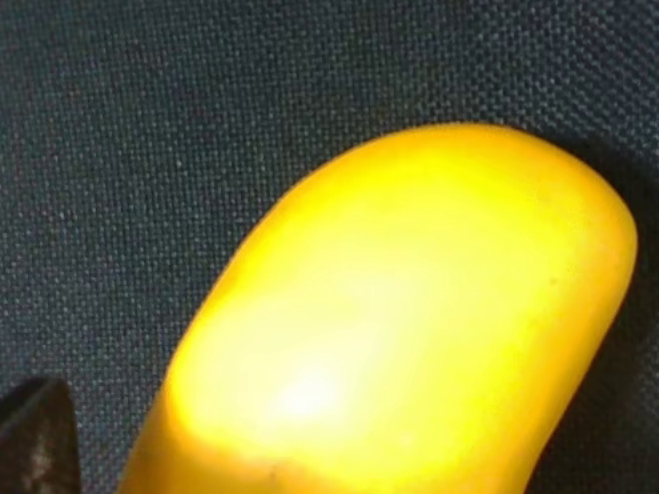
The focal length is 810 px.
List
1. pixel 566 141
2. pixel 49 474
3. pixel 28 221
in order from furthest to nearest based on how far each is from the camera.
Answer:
1. pixel 28 221
2. pixel 566 141
3. pixel 49 474

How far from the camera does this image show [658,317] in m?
0.15

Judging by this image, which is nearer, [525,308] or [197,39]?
[525,308]

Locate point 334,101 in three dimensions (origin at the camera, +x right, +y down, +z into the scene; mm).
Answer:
(1, -29, 159)

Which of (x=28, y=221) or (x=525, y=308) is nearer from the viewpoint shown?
(x=525, y=308)

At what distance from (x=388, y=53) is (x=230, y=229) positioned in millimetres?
47

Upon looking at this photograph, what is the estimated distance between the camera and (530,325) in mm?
112

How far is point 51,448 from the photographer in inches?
4.00

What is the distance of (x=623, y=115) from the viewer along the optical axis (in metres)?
0.15

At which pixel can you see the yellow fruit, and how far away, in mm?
(393,342), 109 mm

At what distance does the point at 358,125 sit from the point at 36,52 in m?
0.07

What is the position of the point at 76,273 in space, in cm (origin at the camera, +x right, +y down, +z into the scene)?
(-5.3, 0.5, 17.2)

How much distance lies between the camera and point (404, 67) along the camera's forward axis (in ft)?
0.51

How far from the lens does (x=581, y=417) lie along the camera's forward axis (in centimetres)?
15.4

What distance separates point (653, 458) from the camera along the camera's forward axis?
5.98 inches

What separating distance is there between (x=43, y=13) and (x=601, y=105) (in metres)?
0.11

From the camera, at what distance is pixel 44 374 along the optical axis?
17.6 centimetres

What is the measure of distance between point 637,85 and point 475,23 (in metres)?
0.03
